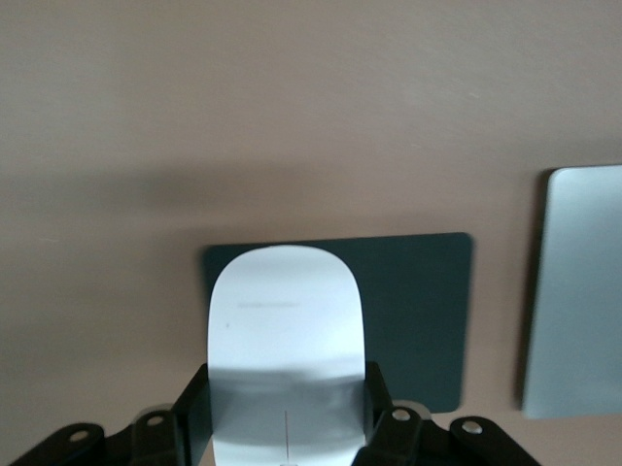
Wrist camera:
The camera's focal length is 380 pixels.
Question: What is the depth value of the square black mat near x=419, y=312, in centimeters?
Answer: It's about 29.7 centimeters away.

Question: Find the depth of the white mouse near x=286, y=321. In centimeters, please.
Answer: Maybe 13.7 centimeters.

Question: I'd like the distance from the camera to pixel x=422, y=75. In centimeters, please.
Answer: Pixel x=422, y=75 sits about 24.8 centimeters away.

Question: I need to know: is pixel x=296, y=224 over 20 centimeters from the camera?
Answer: Yes

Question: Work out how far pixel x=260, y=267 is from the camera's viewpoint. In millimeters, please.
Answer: 141 millimeters, roughly.

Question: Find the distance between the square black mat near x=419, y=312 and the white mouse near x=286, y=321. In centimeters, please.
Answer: Approximately 18.7 centimeters.

